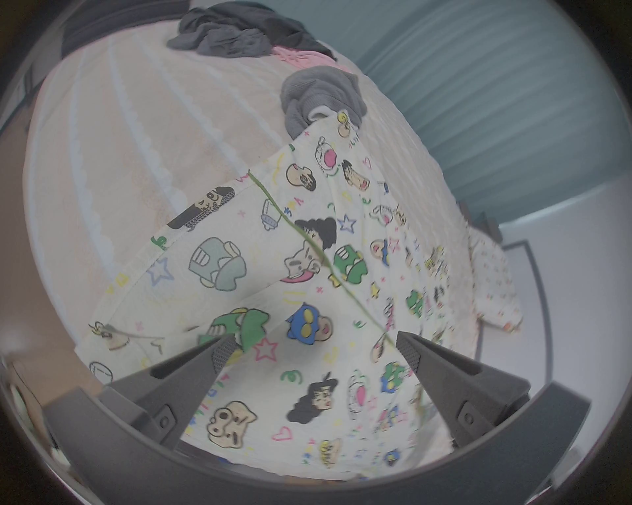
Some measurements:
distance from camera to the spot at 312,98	0.198 m
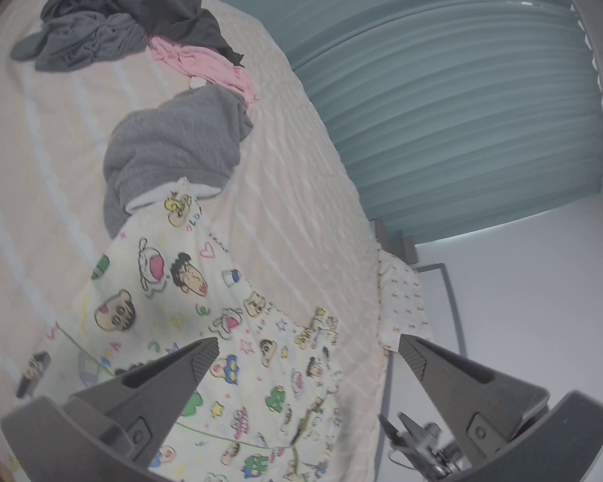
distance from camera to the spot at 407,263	1.400 m
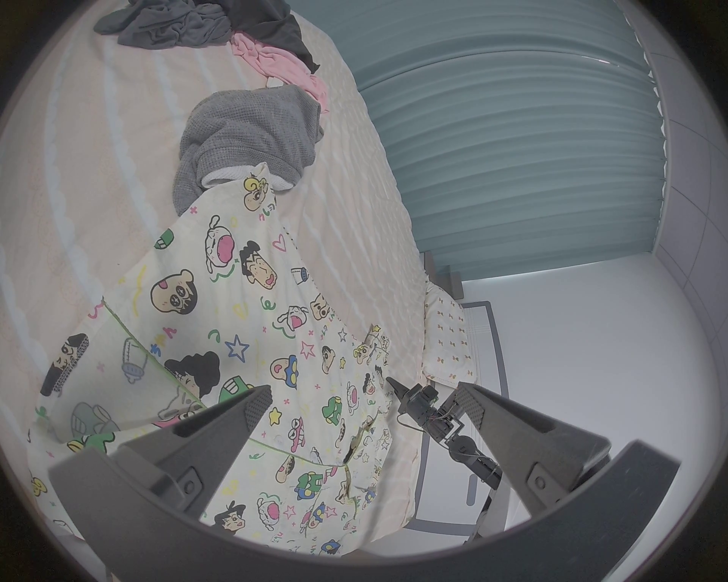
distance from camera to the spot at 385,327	0.567 m
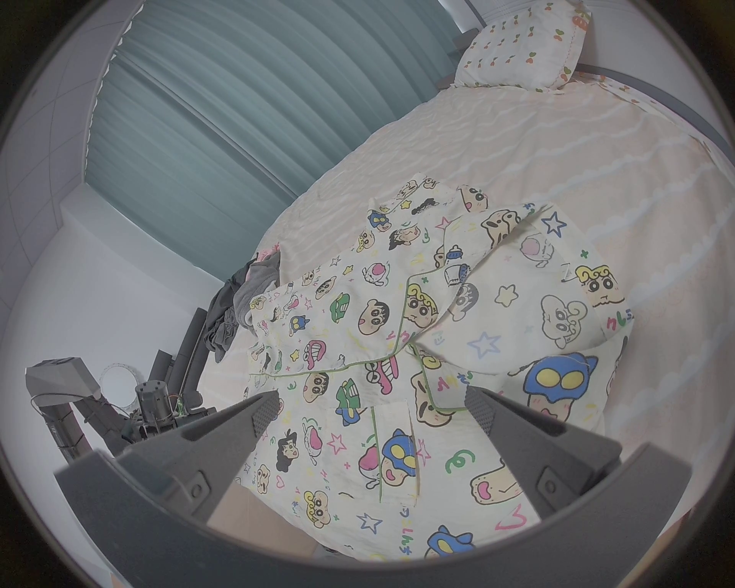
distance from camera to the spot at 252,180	1.330 m
